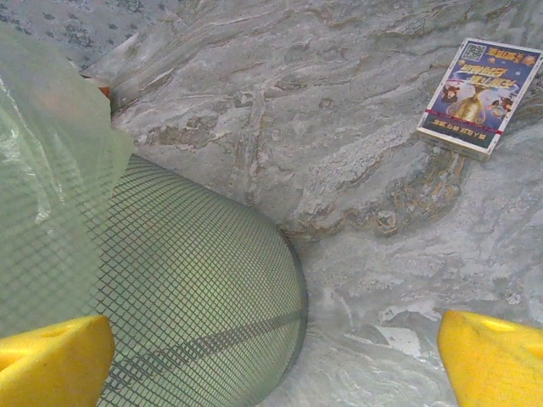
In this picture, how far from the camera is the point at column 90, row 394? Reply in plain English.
In camera coordinates, the point at column 90, row 394 has a depth of 84 millimeters.

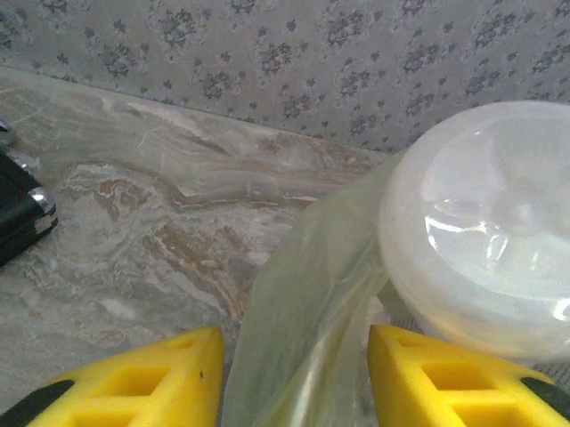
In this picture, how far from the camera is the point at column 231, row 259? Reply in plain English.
In camera coordinates, the point at column 231, row 259 has a depth of 390 millimeters.

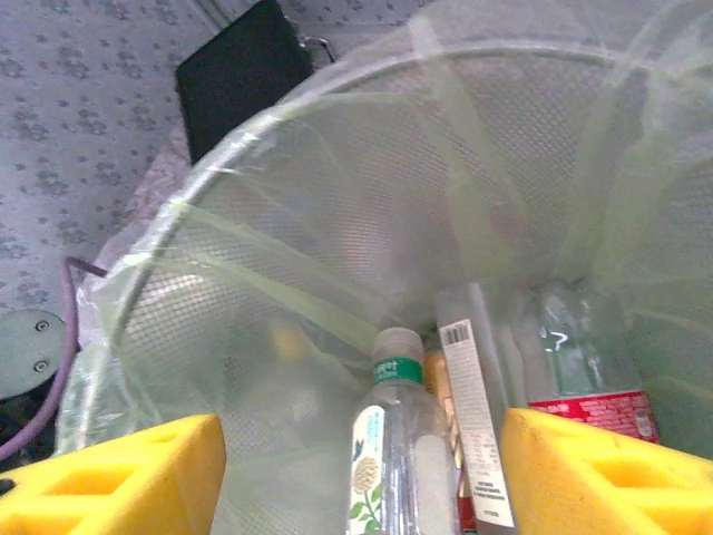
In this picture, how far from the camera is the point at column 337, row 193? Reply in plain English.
In camera coordinates, the point at column 337, row 193 has a depth of 228 millimeters.

